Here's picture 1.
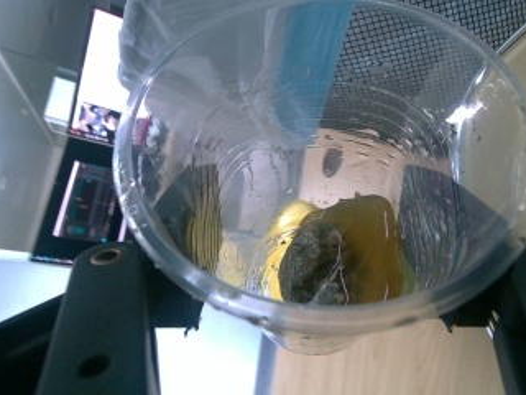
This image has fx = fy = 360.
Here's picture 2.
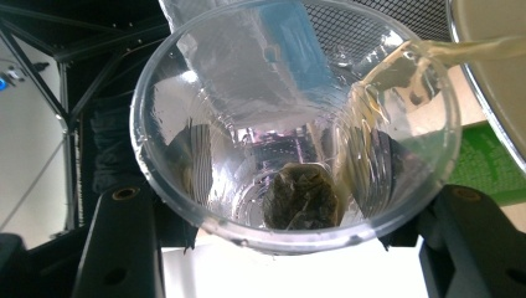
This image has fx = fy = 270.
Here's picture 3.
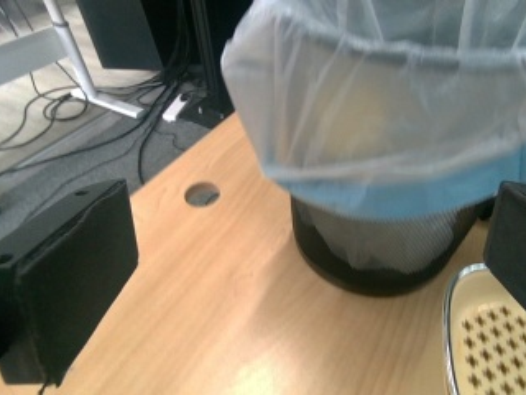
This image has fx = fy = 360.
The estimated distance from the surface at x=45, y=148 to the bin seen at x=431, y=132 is 1.88m.
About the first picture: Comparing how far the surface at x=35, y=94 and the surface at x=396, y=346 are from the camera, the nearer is the surface at x=396, y=346.
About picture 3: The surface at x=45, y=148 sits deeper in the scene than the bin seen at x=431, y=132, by 1.52m.
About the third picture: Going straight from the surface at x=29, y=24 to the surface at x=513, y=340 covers 3.24m.
